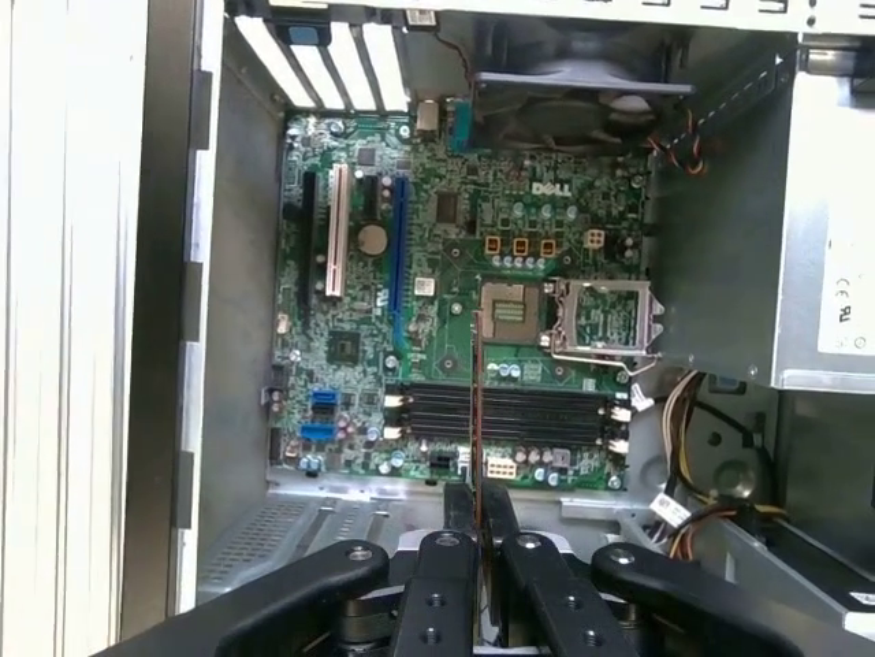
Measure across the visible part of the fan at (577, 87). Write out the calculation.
Actual size ≈ 8.8 cm
Endpoints: (476, 81), (689, 94)
Size in the image = √((689 − 476)² + (94 − 81)²) = 213 px
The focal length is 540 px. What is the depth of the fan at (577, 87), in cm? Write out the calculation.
Depth = focal length × actual size / size in the image = 540 × 8.8 / 213 = 22.3 cm
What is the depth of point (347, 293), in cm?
36.6
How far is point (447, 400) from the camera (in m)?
0.36
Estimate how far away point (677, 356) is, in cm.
31.5
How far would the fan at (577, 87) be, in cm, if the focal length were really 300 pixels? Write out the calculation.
Depth = focal length × actual size / size in the image = 300 × 8.8 / 213 = 12.4 cm
